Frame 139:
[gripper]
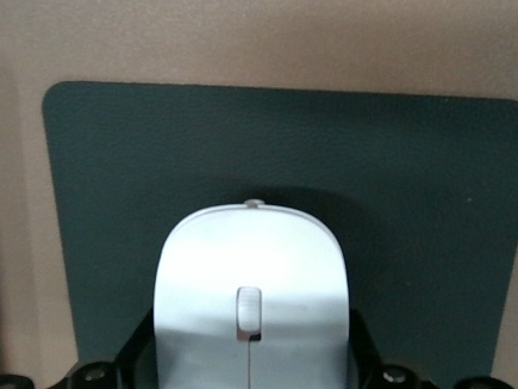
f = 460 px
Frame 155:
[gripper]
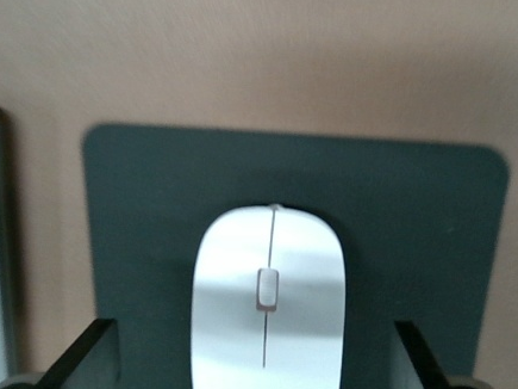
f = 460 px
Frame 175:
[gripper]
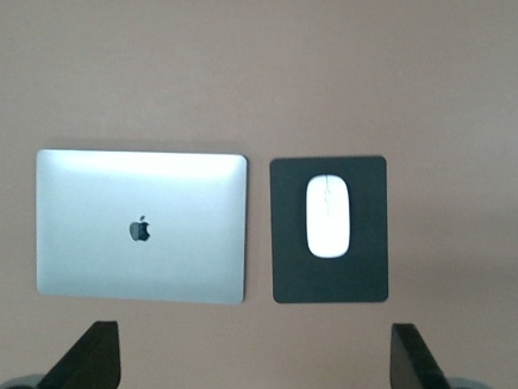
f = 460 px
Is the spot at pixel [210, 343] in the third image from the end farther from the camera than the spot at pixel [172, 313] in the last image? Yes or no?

no

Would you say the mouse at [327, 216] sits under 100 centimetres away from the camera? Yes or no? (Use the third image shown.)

yes

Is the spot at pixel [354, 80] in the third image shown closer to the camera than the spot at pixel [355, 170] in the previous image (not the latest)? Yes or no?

no

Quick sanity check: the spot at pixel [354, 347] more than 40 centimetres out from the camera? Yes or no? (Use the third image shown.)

yes

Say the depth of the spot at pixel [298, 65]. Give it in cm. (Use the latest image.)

63.9

